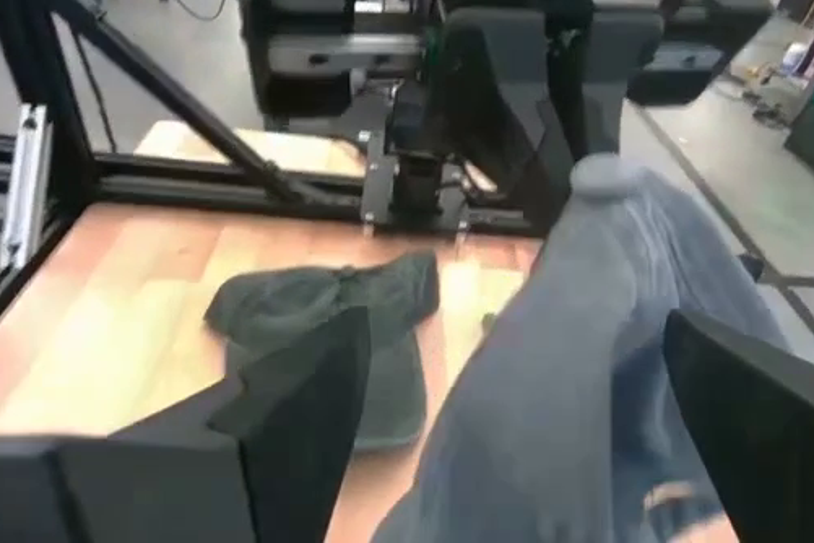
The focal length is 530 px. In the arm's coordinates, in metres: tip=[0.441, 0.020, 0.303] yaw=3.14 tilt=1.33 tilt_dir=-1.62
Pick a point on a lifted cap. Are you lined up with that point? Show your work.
Lifted cap: at (601, 332)
Spot straight below the gripper: (522, 340)
Gap right in the image: about 0.014 m
Gap up in the image: about -0.001 m
Image right, in the arm's axes = (cos(yaw), sin(yaw)) = (cos(3.14), sin(3.14)) = (-1.000, 0.002)
Image up, in the arm's axes = (-sin(yaw), cos(yaw)) = (-0.002, -1.000)
Move = gap right * image right + gap up * image up = 0.014 * (-1.000, 0.002) + (-0.001) * (-0.002, -1.000) = (-0.014, 0.001) m
Goal = tip + move = (0.441, 0.020) + (-0.014, 0.001) = (0.427, 0.021) m
Length of the move = sqrt((-0.014)^2 + 0.001^2) = 0.014 m
Lined up (within 0.02 m)? 0.014 < 0.02, so yes
